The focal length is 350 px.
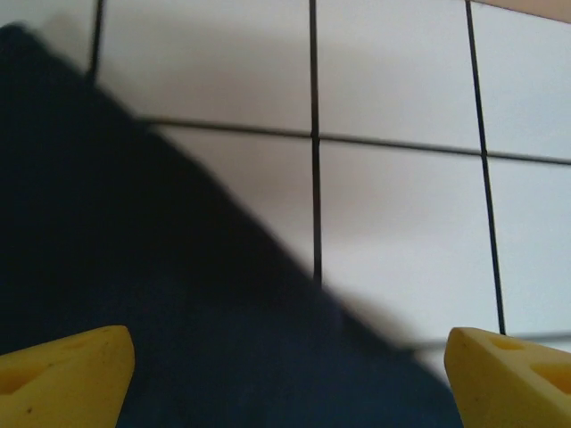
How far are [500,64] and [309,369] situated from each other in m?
0.205

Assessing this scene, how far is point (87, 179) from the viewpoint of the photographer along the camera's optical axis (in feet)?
0.455

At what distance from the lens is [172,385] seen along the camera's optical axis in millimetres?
128

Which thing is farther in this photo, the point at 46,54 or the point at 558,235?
the point at 558,235

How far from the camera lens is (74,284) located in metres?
0.132

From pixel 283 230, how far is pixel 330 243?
0.076ft

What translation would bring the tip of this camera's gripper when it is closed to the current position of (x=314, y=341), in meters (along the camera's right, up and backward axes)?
(0.012, -0.019, -0.056)

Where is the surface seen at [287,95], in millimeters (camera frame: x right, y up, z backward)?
(2, 58, -170)

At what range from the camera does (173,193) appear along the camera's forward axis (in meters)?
0.147

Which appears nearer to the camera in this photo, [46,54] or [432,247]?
[46,54]

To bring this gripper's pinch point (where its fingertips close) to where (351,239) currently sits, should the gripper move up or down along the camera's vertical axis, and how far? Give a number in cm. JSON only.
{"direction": "up", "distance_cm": 2.3}

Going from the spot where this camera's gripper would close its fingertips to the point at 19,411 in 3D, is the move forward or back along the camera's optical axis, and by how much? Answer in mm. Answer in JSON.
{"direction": "back", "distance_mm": 37}

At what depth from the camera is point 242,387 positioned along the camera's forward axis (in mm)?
137

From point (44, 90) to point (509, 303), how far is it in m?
0.239

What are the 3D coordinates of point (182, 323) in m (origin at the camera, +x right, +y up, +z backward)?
(-0.039, -0.042, -0.137)

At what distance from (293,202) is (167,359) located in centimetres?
8.2

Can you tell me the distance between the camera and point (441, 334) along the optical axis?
0.170m

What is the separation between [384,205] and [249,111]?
0.259 ft

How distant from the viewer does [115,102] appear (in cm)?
14.7

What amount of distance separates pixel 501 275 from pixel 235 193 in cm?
14.5

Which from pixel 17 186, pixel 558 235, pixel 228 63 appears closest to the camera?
pixel 17 186

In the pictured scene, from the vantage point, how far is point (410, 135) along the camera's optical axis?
0.605 ft

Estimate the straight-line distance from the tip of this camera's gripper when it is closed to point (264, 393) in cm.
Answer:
5.9

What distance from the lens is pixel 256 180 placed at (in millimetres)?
159

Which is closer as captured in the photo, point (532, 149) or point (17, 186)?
point (17, 186)

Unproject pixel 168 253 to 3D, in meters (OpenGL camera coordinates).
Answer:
(-0.047, -0.015, -0.142)

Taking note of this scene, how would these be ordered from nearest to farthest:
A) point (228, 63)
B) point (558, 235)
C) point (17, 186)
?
point (17, 186)
point (228, 63)
point (558, 235)
